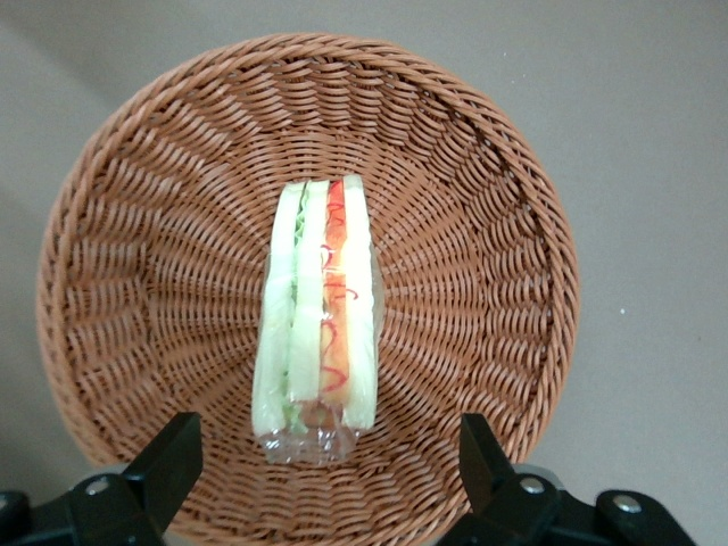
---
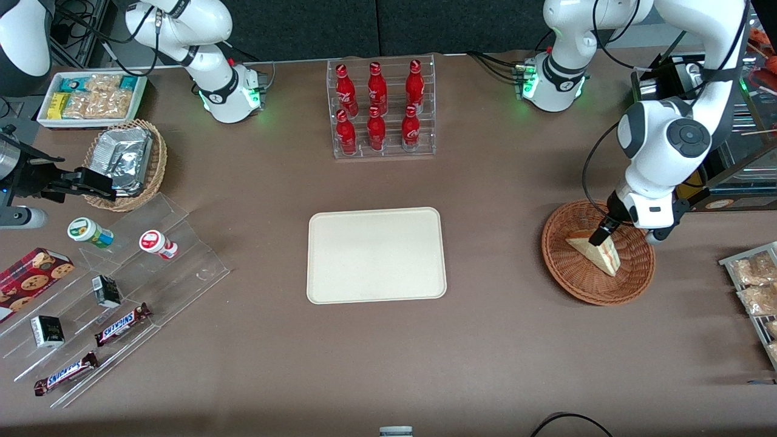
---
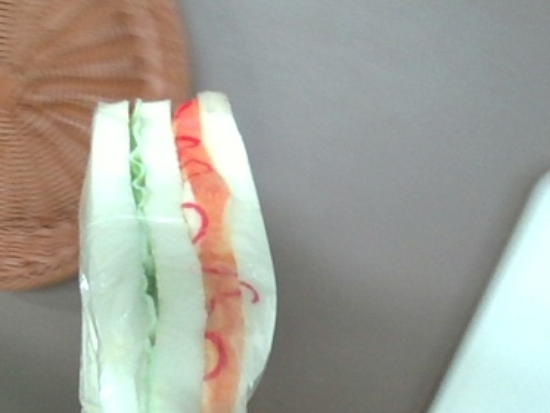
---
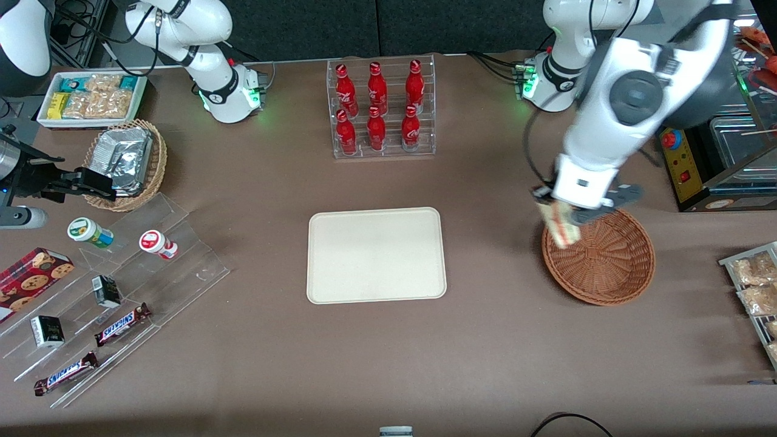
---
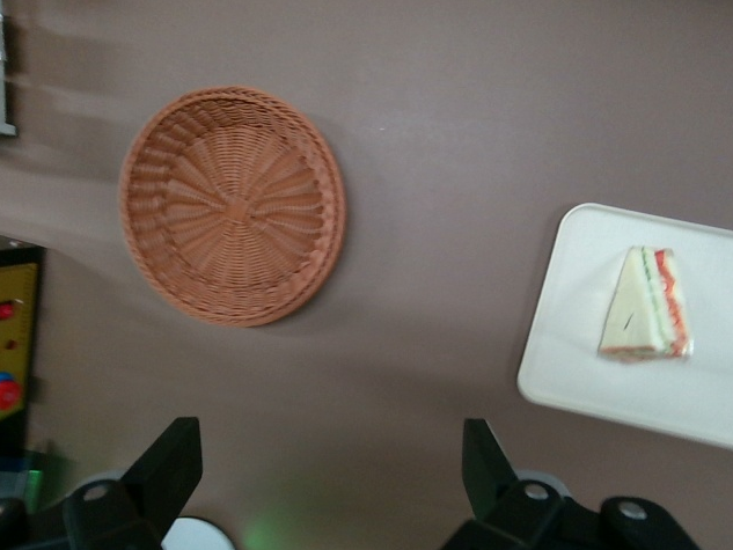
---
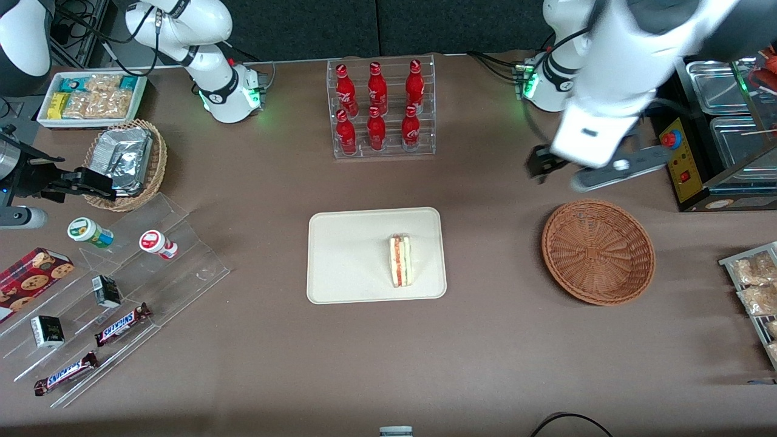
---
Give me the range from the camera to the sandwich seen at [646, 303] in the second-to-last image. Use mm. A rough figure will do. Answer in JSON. {"answer_mm": 499}
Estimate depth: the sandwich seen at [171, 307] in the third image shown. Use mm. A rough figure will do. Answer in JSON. {"answer_mm": 137}
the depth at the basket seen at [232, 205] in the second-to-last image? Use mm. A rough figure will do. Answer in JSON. {"answer_mm": 597}
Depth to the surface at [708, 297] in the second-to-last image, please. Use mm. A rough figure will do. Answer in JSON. {"answer_mm": 551}
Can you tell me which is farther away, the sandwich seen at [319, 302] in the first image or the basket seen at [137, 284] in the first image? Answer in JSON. {"answer": "basket"}
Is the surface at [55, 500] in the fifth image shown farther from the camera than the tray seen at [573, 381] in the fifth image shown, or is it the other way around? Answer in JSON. {"answer": "surface at [55, 500] in the fifth image shown"}
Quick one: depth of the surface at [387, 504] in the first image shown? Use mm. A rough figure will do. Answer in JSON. {"answer_mm": 263}
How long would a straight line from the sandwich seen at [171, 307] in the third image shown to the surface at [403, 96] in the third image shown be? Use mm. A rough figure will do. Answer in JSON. {"answer_mm": 345}
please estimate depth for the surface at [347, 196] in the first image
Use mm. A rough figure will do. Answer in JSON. {"answer_mm": 236}
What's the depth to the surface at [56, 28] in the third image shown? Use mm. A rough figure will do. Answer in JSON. {"answer_mm": 420}
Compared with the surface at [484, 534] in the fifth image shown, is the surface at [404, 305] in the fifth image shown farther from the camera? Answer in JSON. {"answer": true}
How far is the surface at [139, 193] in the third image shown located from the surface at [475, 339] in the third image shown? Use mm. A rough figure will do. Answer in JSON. {"answer_mm": 379}
